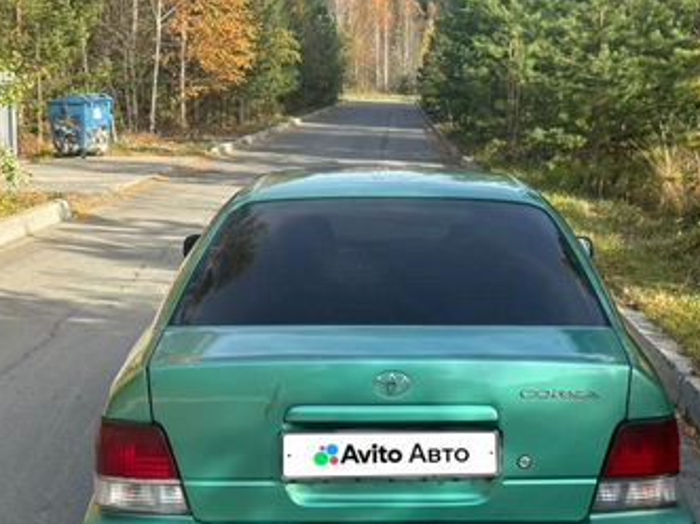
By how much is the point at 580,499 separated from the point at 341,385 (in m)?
0.75

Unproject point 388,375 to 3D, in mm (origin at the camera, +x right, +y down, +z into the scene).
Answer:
(106, 310, 2878)

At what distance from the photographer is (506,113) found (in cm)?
2509

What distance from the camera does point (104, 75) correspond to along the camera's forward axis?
30.4 m

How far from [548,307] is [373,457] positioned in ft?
2.73

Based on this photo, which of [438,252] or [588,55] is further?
[588,55]

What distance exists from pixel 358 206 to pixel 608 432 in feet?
4.43

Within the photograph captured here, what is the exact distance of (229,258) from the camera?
366 centimetres

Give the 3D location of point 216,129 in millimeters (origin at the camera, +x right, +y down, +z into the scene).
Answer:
(-4879, -4882, 39260)

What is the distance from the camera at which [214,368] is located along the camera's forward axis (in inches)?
116

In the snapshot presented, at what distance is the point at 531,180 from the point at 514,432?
56.8 ft

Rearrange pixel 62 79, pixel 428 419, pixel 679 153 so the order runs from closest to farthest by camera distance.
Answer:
pixel 428 419 < pixel 679 153 < pixel 62 79

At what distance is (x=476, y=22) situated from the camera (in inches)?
1123

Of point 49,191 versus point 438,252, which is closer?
point 438,252

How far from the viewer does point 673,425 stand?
305 cm

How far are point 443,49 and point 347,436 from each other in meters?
34.1

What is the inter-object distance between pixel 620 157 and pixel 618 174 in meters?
0.63

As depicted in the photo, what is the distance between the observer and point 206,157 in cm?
2777

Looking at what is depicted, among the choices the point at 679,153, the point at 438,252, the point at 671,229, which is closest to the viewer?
the point at 438,252

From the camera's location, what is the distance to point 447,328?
10.4 feet

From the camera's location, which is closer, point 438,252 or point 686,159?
point 438,252

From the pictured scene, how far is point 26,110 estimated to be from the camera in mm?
27799

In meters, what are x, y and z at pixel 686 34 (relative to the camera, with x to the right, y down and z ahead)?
(4.34, -2.94, 13.30)
